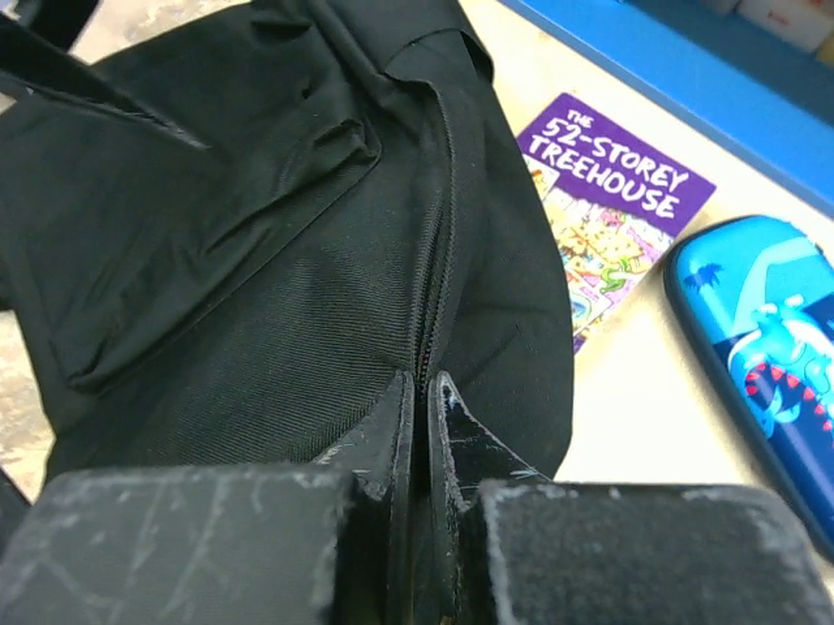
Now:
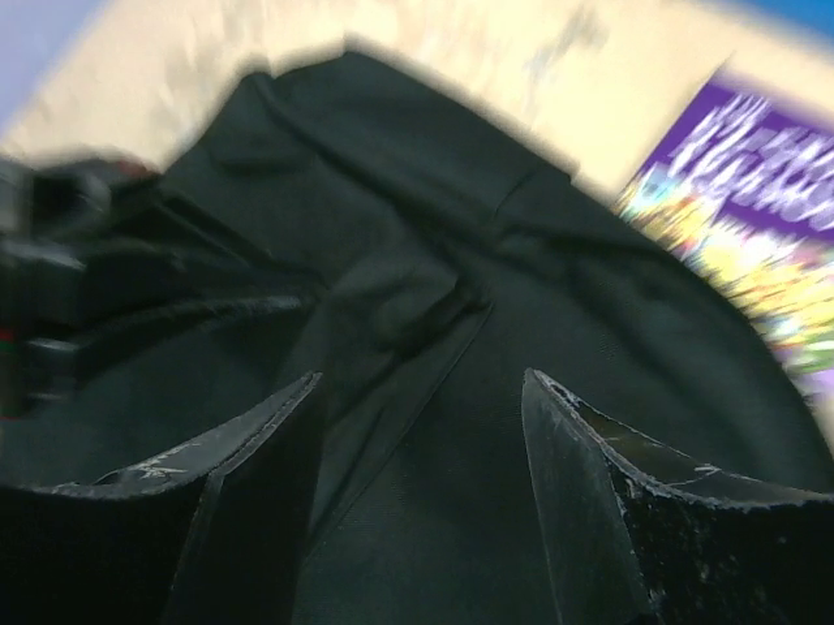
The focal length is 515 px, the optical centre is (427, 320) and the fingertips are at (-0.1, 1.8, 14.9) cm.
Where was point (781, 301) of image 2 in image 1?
[590, 245]
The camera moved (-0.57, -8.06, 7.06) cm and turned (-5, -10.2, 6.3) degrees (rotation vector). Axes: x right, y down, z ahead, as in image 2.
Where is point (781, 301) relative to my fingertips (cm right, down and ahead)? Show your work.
Match in image 1: (590, 245)
Lens distortion: small
With the camera's turn undone = (590, 245) rotated by (5, 10.2, -6.3) degrees = (689, 166)
Disparity in y = 166 - 301 = -135 px
Pixels from centre = 166 - 320 = -154 px
Depth = (focal length * move down - pixels from centre * move ahead) / disparity = (515 * (-8.06) - (-154) * 7.06) / (-135) = (-4150.9 - (-1087.24)) / (-135) = -3063.66 / (-135) = 22.7 cm
Right of the camera ~ 15.8 cm
Down from the camera ~ -0.9 cm
From the fingertips = (right, down, depth) - fingertips = (15.8, -0.9, 22.7) - (-0.1, 1.8, 14.9) = (15.9, -2.7, 7.8) cm
Between the fingers? no
